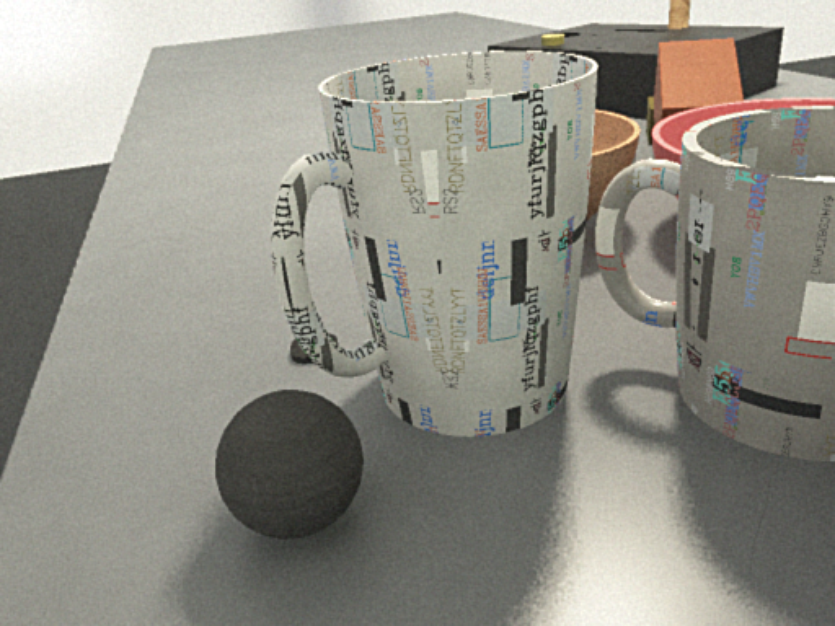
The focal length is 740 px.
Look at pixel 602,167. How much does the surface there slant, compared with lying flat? About 80 deg.
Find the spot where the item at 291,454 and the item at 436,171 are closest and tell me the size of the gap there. About 0.017 metres.
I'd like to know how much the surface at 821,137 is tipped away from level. About 90 deg.
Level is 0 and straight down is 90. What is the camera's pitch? About 27 deg.
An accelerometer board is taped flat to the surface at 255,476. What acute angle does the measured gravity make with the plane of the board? About 28 deg.
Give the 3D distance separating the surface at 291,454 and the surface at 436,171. About 0.087 metres.
